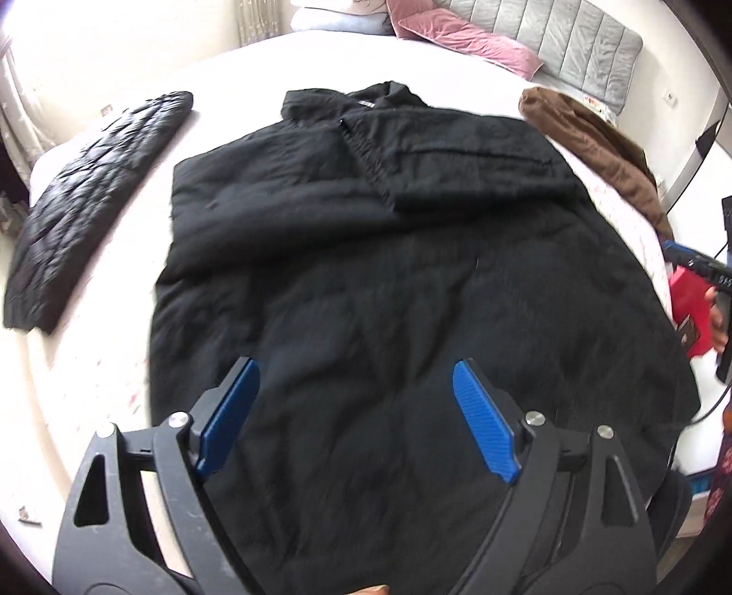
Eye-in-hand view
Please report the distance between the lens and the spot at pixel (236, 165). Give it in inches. It's roughly 11.0 inches from the lens.
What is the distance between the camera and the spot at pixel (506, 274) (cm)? Approximately 24.5 centimeters.
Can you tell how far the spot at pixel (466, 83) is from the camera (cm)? About 61.5 centimeters.
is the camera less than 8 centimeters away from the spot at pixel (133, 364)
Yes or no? no
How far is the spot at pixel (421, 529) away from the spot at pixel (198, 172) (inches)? Around 16.0 inches, point to point.
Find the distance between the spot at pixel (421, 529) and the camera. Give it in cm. Depth: 13.6 centimeters.
